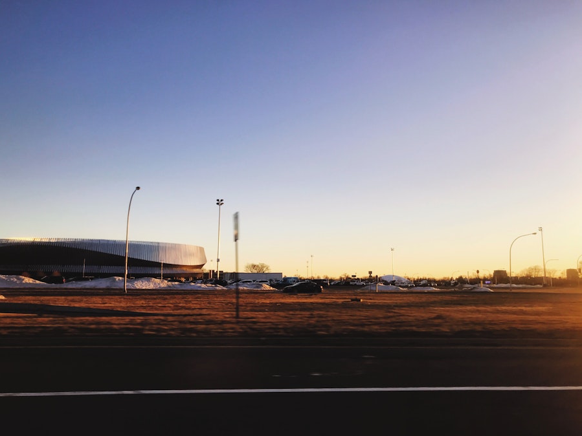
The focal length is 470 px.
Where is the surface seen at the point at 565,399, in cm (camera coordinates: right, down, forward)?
(350, 232, 595)

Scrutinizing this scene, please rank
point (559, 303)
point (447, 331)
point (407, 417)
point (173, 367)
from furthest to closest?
point (559, 303) > point (447, 331) > point (173, 367) > point (407, 417)

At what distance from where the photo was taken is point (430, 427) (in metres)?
4.82

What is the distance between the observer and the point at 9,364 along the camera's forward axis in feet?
26.0

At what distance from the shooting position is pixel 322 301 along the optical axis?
107 feet

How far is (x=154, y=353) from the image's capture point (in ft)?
30.7

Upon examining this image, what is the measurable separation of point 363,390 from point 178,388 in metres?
2.53

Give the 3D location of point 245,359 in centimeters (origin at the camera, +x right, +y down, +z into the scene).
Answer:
(-84, 264, 866)

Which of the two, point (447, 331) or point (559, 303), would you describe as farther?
point (559, 303)

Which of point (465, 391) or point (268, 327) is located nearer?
point (465, 391)

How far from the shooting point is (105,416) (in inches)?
199

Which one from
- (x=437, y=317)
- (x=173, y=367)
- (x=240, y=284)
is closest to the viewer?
(x=173, y=367)

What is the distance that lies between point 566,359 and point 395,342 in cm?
365

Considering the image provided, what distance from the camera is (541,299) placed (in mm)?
38511

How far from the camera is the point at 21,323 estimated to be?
1478 centimetres

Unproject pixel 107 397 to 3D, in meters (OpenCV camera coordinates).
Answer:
(-2.29, 2.25, 5.83)

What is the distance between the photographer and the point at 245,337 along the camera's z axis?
1197 centimetres

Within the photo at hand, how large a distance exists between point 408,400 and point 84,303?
28.0 metres

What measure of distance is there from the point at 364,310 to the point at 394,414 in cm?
1804

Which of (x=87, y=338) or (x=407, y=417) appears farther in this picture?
(x=87, y=338)

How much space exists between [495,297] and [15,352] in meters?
40.9

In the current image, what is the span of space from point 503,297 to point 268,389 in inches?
1688

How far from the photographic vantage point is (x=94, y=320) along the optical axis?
52.5ft
